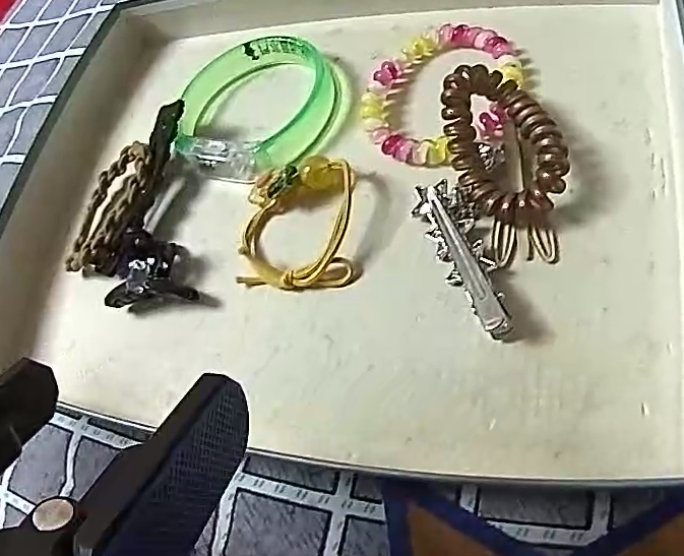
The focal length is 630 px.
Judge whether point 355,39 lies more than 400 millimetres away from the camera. Nope
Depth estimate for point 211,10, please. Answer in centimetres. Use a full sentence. Measured from the camera, point 211,10 is 30.6 centimetres away.
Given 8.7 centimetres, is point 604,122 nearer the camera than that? Nope
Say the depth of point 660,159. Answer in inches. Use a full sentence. Point 660,159 appears at a camera distance of 7.8 inches.
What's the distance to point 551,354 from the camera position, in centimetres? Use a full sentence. The distance from the camera to point 551,354 is 18.5 centimetres.
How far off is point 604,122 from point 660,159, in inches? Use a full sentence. A string stretched from point 660,159 to point 604,122 would measure 1.0 inches.
